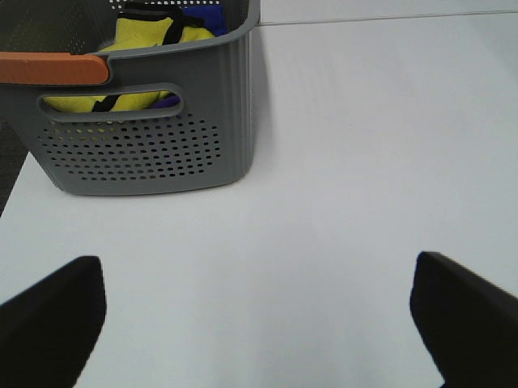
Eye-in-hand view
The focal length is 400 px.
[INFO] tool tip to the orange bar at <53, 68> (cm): 24.5
